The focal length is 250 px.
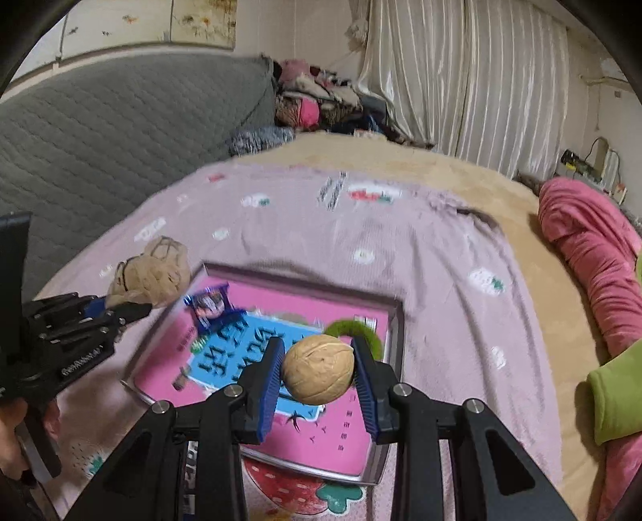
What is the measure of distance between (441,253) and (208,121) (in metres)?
1.05

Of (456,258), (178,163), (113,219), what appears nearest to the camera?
(456,258)

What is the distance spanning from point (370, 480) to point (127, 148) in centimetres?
96.4

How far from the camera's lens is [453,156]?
1945mm

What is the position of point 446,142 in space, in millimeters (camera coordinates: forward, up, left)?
(1876, 1338, -1234)

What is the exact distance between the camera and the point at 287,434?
0.21 metres

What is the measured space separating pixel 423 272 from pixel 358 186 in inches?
14.50

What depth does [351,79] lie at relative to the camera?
1774mm

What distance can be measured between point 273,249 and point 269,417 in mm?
359

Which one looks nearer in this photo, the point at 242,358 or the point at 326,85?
the point at 242,358

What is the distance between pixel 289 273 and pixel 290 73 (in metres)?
1.73

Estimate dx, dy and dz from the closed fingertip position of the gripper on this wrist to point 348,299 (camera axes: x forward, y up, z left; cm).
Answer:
(20.1, 1.1, -3.9)

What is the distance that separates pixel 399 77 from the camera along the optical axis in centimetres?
157.4

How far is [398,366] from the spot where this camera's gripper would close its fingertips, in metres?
0.15

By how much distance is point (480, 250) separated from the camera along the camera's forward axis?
1.403 ft

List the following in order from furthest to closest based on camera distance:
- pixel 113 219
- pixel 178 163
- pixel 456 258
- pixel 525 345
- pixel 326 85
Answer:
pixel 326 85, pixel 178 163, pixel 113 219, pixel 456 258, pixel 525 345

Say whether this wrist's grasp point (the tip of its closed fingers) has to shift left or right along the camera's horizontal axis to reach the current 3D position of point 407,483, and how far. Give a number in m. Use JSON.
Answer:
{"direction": "right", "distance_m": 0.019}

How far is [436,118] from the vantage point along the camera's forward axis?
1.75 metres

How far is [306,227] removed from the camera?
0.46m

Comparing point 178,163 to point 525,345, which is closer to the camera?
point 525,345

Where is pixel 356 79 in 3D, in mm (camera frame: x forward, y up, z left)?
(1764, 1923, -357)

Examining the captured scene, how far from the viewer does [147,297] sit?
0.555 feet

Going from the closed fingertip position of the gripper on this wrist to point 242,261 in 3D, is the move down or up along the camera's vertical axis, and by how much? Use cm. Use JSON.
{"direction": "up", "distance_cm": 6.8}

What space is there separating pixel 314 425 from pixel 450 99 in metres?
2.58

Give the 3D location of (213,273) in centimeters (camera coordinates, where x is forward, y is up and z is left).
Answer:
(36.6, 1.0, 16.7)

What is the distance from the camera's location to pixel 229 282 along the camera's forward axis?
0.36 m
